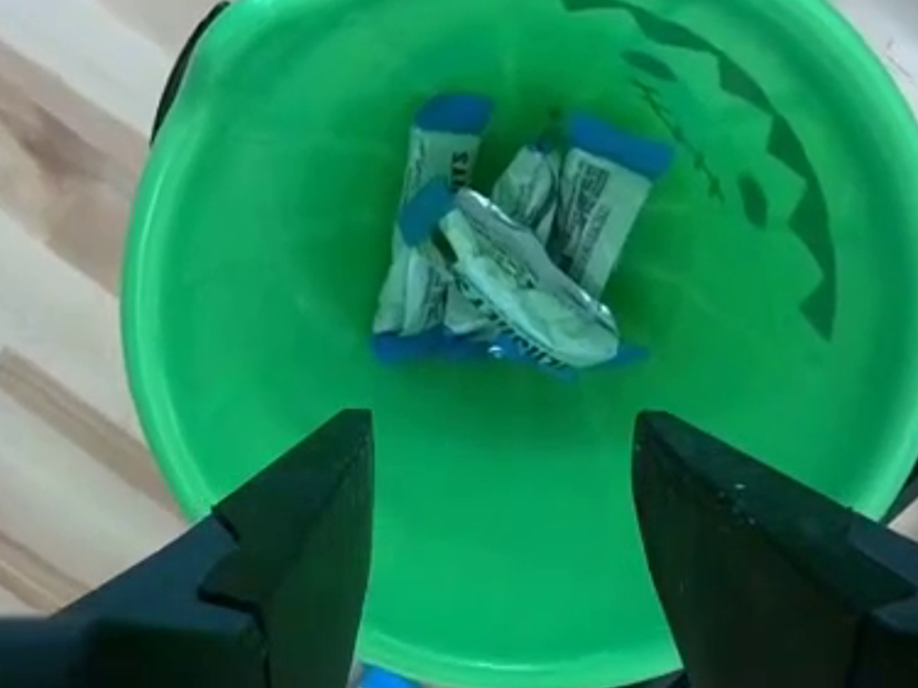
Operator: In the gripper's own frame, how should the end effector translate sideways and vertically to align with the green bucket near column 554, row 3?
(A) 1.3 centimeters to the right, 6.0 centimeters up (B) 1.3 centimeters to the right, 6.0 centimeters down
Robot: A
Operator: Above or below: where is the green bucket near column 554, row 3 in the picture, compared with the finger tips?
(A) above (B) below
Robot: A
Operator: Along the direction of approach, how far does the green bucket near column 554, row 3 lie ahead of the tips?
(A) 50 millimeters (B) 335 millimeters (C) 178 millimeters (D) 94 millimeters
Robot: D
